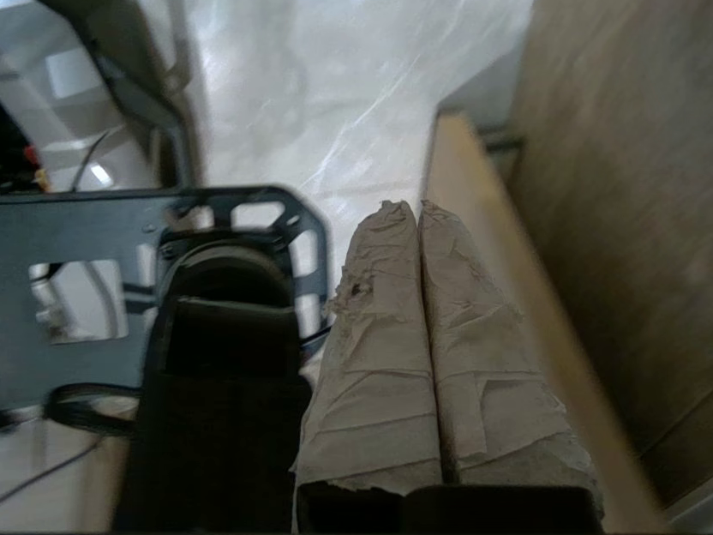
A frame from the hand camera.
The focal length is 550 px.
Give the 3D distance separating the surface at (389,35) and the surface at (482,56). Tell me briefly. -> It's about 14.8 cm.
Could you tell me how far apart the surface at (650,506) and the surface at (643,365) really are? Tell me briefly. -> About 15.1 cm apart.
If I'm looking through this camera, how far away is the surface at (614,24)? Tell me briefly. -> It's about 59.7 cm away.
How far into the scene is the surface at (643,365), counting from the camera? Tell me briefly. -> Somewhere near 62.5 cm.
